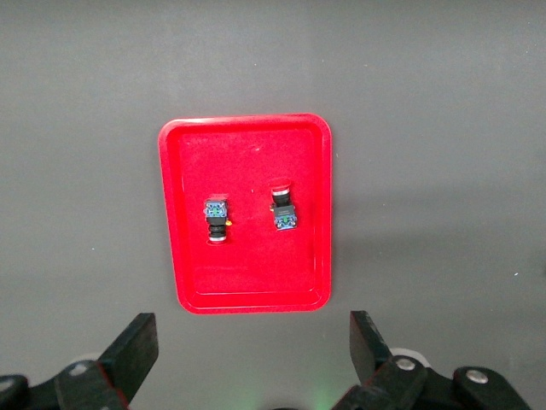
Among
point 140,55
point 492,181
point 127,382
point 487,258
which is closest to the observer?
point 127,382

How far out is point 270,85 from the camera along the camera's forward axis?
510mm

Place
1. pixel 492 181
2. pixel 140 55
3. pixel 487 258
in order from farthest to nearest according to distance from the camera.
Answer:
pixel 487 258 → pixel 492 181 → pixel 140 55

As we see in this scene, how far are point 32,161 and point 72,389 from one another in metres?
0.574

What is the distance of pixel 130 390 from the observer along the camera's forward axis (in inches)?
4.92

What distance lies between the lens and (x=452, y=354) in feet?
2.078

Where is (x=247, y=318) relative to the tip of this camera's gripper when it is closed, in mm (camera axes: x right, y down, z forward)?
(-41, 141, 450)

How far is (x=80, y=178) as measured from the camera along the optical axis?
0.546 m

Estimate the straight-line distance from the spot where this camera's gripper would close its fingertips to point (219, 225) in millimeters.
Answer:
387

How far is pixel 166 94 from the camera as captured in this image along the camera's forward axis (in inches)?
20.19

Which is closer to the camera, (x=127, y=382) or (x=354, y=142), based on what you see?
(x=127, y=382)

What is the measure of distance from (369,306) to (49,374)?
63.7 centimetres

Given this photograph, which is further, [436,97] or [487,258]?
[487,258]

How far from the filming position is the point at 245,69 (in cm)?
50.4

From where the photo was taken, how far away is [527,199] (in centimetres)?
55.5

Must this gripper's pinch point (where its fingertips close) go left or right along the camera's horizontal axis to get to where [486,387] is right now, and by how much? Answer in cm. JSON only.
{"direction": "right", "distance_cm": 7.0}

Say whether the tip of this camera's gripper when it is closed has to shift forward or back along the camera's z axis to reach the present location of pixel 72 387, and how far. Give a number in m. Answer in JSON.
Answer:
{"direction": "back", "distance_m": 0.068}

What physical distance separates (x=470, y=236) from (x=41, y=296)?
779 millimetres

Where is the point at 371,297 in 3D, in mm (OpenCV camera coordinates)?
(175, 162, 602)

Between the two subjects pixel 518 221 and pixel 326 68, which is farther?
pixel 518 221

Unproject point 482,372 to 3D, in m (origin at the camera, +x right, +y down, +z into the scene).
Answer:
(0.062, 0.049, 0.098)

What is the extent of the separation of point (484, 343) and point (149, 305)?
637mm

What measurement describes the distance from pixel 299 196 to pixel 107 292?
0.392m

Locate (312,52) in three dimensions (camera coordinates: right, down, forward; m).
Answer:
(0.056, -0.236, 0.497)

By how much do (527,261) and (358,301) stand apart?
1.010 feet

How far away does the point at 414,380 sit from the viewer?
0.321 feet

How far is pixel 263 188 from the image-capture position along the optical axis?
0.549 m
